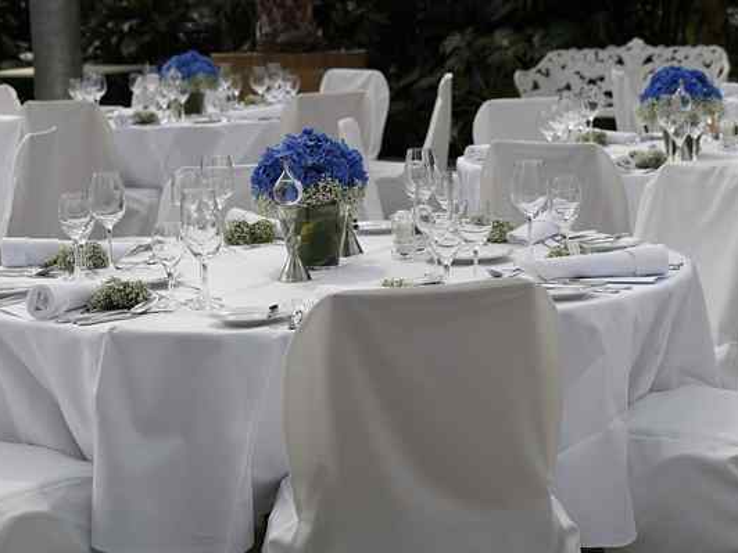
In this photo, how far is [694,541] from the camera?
309 centimetres

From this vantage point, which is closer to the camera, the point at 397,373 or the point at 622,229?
the point at 397,373

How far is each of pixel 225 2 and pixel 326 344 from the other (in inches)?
425

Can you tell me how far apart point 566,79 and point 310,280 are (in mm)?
7477

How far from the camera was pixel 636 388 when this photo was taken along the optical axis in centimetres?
325

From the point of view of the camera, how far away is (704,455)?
3.03 m

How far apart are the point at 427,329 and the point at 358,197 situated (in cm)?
108

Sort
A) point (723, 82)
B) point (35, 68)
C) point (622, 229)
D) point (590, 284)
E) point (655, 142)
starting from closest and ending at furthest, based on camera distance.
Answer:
point (590, 284) < point (622, 229) < point (655, 142) < point (723, 82) < point (35, 68)

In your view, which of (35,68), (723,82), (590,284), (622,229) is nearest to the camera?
(590,284)

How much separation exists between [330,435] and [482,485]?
30 centimetres

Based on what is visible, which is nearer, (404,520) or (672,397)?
(404,520)

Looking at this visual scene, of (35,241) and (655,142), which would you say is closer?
(35,241)

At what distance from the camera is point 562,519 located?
2554 millimetres

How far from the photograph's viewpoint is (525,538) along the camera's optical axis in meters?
2.51

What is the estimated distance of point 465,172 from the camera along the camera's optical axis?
5470 mm

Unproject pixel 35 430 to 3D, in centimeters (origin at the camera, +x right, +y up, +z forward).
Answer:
(-75, -35, 304)

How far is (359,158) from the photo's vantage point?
344 centimetres

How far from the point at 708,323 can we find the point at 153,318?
54.0 inches

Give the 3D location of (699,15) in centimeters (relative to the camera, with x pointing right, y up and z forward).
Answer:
(268, 211, 1100)

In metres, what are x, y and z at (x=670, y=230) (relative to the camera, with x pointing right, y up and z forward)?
(0.88, 0.13, 3.96)

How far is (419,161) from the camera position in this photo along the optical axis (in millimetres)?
3647

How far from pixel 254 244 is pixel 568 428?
115cm

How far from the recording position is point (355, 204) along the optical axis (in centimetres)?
342
